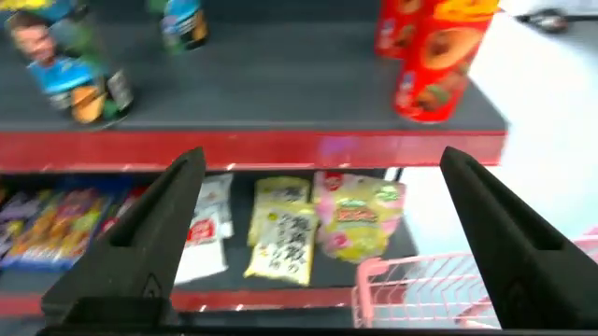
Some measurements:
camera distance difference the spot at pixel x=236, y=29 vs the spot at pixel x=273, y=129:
19 centimetres
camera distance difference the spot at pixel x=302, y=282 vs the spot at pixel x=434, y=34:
36 centimetres
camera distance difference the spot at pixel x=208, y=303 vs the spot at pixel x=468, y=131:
32 centimetres
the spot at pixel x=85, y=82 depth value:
28 centimetres
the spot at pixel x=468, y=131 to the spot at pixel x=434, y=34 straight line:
11 centimetres
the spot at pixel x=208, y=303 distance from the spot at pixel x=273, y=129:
48 centimetres
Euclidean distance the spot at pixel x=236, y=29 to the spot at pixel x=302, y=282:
49 centimetres
